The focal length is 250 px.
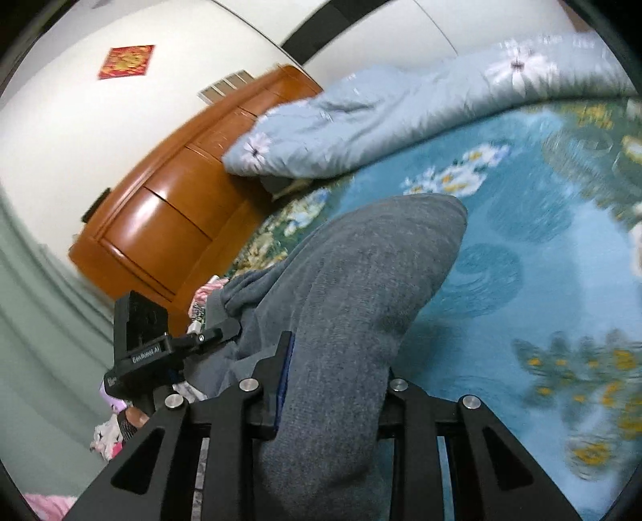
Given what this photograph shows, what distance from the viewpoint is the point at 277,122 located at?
801mm

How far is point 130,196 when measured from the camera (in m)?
0.695

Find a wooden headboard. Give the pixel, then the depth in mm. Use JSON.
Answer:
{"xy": [169, 209], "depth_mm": 790}

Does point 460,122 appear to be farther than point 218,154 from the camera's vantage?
No

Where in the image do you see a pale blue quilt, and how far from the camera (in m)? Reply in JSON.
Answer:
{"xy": [381, 108], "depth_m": 0.642}

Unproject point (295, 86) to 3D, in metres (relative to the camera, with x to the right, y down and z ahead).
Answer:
(-0.127, -1.089, 1.115)

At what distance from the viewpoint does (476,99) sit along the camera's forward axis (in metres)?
0.345

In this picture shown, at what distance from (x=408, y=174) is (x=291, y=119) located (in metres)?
0.570

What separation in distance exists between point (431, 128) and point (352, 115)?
0.380 meters

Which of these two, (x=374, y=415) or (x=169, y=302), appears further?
(x=169, y=302)

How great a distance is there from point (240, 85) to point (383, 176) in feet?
3.665

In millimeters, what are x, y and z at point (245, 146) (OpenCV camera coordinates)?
(-270, -483, 806)

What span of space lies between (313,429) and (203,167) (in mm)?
1048

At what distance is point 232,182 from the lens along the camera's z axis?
0.943 meters

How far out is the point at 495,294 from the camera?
0.198 metres

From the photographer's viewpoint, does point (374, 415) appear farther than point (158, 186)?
No

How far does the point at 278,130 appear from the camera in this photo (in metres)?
0.790

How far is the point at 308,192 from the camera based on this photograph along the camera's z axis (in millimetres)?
832

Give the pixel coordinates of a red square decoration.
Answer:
(126, 61)

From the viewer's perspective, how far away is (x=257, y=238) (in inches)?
35.42
